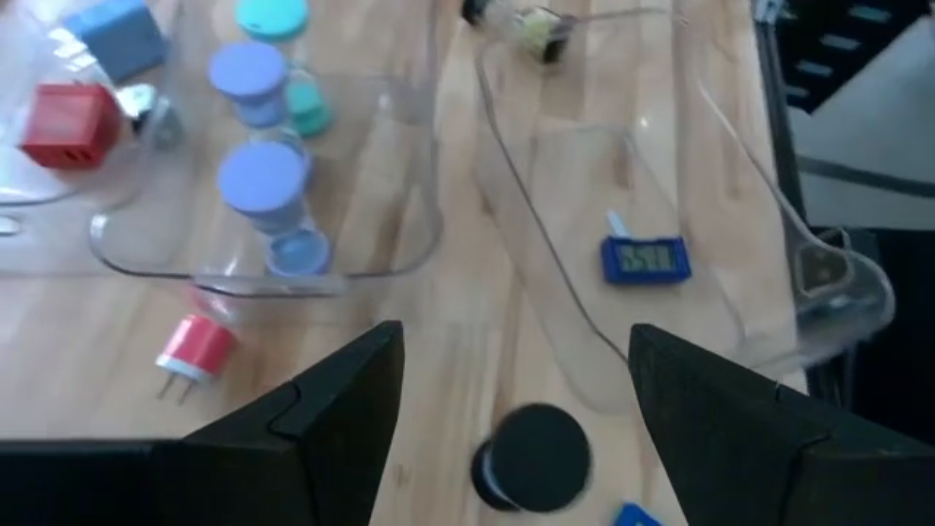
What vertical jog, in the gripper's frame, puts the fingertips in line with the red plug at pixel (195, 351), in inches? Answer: Move the gripper 3.5 in down.
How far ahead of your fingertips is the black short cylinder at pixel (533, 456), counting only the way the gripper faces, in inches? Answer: 2.8 in from the fingertips.
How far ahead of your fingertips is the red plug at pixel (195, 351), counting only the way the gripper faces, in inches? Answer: 5.9 in from the fingertips.
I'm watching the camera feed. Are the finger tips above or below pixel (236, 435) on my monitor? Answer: In the 2D image, the finger tips are above pixel (236, 435).
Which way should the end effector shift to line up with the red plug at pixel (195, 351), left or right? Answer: Left, I think.
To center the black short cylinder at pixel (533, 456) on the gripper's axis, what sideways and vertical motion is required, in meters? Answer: Go 0.018 m right and 0.094 m down.
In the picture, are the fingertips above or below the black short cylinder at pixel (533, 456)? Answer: The fingertips appear above the black short cylinder at pixel (533, 456) in the picture.
